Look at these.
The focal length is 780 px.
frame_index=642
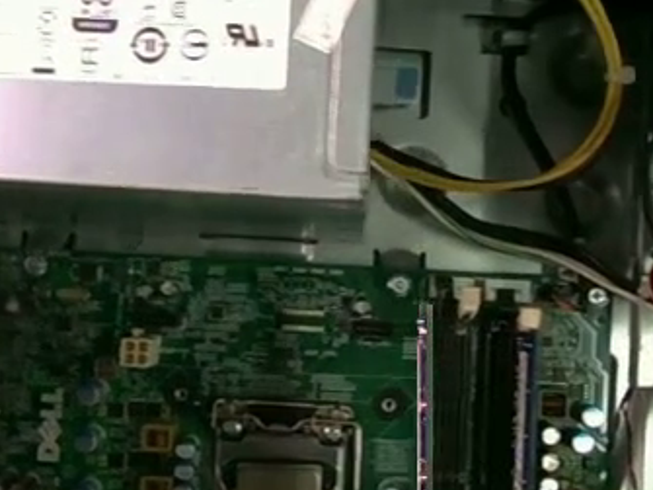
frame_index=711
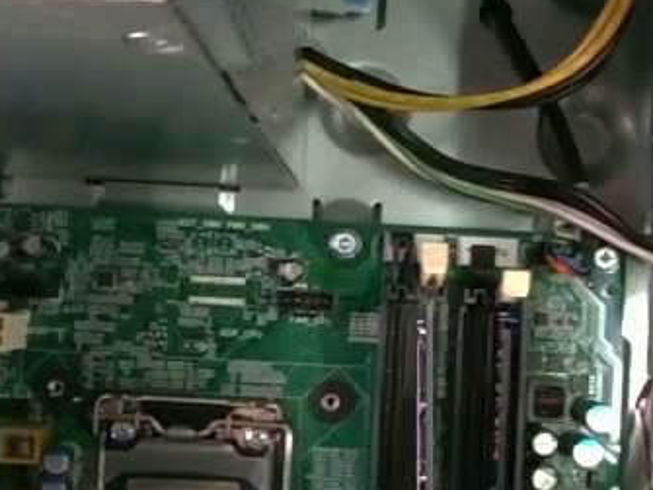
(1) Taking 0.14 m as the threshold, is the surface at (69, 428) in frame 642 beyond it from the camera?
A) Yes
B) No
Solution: A
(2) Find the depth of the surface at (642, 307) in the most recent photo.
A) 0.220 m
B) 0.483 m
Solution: A
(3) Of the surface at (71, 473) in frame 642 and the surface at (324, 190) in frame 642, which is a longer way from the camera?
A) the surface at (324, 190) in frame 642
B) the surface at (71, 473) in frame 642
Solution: B
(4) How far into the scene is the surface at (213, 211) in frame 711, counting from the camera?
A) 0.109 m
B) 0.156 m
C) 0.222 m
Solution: C
